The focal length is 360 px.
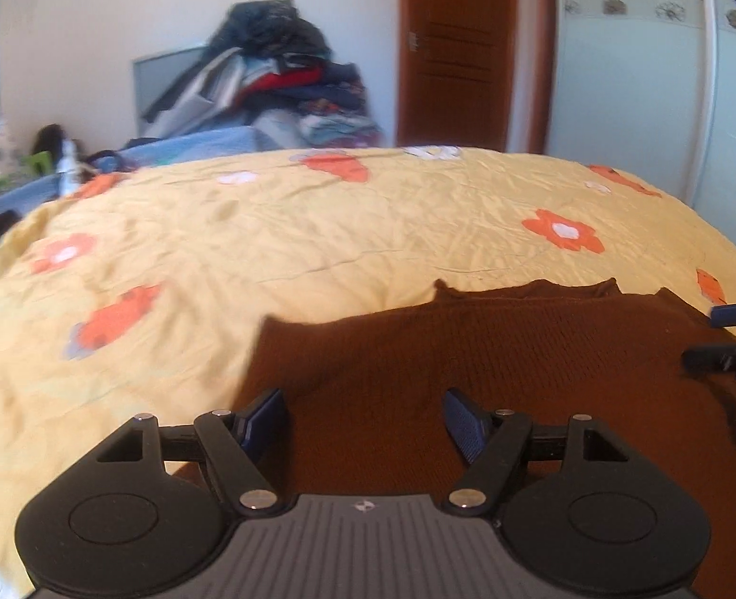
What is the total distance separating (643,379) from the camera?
17.3cm

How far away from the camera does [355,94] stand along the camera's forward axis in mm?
1724

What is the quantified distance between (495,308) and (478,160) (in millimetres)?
426

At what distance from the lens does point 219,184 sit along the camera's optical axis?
449 mm

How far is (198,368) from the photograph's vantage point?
18.9cm

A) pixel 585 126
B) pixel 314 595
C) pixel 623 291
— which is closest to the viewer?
pixel 314 595

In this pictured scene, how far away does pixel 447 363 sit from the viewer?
18.1 cm

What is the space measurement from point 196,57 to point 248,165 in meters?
1.757

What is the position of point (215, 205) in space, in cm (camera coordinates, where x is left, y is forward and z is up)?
(17.8, 38.1, 11.0)

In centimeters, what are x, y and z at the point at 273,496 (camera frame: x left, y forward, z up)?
(1.8, 5.9, -3.8)

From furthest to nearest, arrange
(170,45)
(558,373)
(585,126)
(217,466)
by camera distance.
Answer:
(170,45), (585,126), (558,373), (217,466)

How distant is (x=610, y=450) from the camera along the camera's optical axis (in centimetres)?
7.2

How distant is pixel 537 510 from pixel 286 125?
71.66 inches

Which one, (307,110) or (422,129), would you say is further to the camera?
(422,129)

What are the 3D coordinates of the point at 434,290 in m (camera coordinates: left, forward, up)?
(-0.048, 0.253, 0.006)

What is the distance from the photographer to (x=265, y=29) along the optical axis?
4.298 feet

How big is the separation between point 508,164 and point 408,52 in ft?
5.754

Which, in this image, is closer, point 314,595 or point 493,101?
point 314,595

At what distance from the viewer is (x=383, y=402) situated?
161 millimetres

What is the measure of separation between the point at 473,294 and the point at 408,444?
13.3cm

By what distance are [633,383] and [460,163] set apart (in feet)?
1.478

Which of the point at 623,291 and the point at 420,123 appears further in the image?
the point at 420,123

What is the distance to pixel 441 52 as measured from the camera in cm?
177.3
